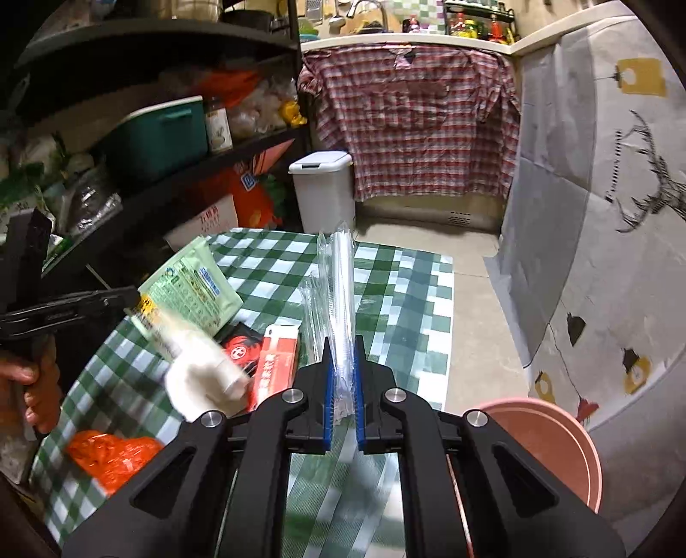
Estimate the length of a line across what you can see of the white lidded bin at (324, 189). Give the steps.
Actual size ≈ 20.9 cm
Edges: (295, 194), (352, 191)
Apparent size = sqrt((352 - 295)^2 + (194 - 191)^2) = 57 px
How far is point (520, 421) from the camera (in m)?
0.23
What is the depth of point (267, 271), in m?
0.40
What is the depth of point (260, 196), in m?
0.81
